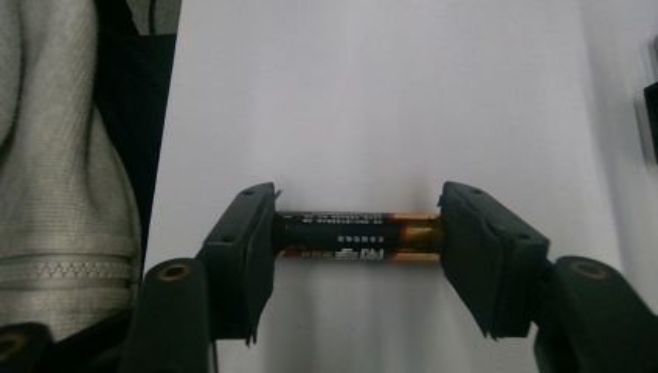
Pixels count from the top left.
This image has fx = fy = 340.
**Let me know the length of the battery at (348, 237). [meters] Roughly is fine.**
0.04 meters end to end.

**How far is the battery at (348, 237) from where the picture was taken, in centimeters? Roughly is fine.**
Looks like 10 centimeters.

